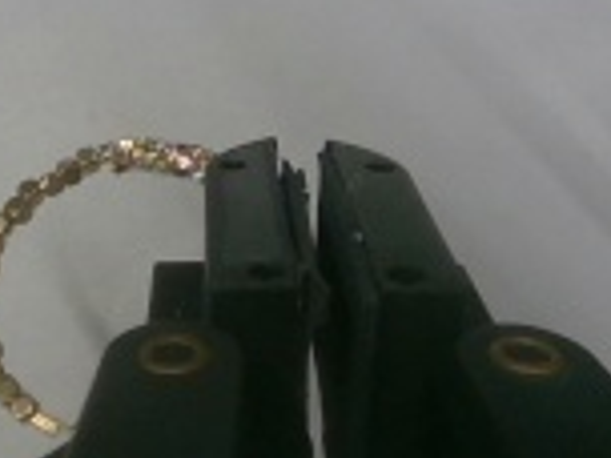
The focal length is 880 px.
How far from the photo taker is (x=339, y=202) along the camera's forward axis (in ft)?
0.318

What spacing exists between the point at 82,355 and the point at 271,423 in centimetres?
7.3

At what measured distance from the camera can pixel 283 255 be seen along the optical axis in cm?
8.6

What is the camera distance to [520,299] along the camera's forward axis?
0.520 ft

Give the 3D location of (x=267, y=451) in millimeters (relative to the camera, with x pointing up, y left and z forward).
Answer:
(-21, 4, 82)

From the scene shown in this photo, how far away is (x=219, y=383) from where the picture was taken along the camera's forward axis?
70 mm

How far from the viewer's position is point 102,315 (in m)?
0.150

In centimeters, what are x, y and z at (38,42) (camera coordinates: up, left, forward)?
(3.8, 5.5, 17.2)

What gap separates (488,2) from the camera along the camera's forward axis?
185mm

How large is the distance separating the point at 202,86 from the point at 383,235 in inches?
3.64

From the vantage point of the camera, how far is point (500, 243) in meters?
0.163

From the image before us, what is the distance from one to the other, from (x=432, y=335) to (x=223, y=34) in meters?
0.112

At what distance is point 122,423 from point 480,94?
0.418ft

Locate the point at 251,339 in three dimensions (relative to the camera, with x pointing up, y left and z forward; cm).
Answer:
(-1.0, 0.5, 8.0)

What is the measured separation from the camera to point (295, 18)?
18.0cm

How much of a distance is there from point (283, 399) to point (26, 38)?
119 millimetres

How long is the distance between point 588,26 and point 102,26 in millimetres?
100

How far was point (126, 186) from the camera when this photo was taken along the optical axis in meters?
0.160
